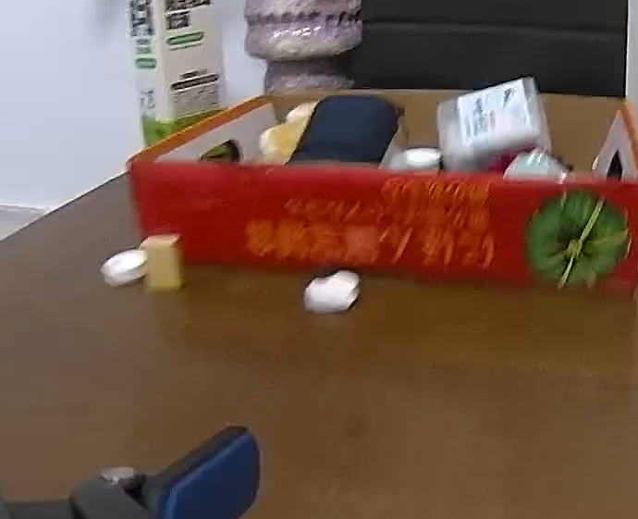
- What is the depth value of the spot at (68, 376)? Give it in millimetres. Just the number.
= 342
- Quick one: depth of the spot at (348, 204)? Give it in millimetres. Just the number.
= 392
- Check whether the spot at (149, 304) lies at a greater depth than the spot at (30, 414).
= Yes.
